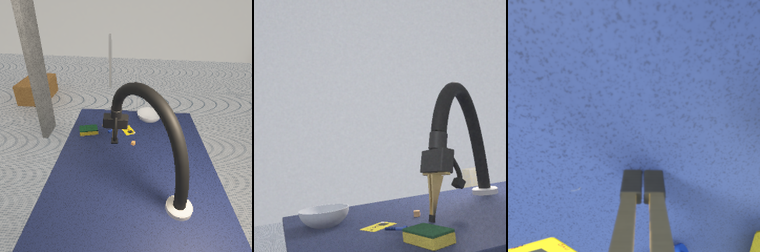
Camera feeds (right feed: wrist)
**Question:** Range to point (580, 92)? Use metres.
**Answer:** It's about 0.084 m away.

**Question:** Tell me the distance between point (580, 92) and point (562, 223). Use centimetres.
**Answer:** Somewhere around 10.2 cm.

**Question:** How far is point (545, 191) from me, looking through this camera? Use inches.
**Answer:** Estimated at 4.8 in.

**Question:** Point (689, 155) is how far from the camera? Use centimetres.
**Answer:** Around 10.6 cm.

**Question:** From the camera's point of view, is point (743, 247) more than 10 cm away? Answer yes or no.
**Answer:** Yes.

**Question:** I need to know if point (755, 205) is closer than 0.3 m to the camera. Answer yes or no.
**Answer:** Yes.

